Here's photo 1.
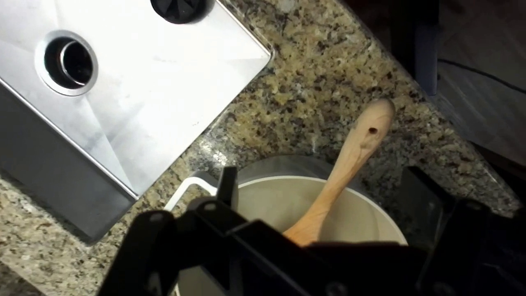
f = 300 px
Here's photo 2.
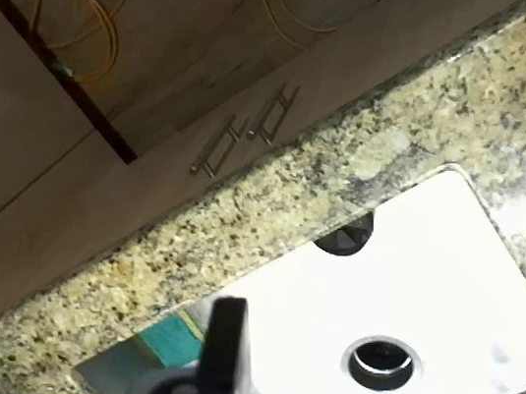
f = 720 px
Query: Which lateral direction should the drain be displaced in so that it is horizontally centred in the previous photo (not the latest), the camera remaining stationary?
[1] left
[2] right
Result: 2
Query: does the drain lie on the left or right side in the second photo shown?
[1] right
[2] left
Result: 1
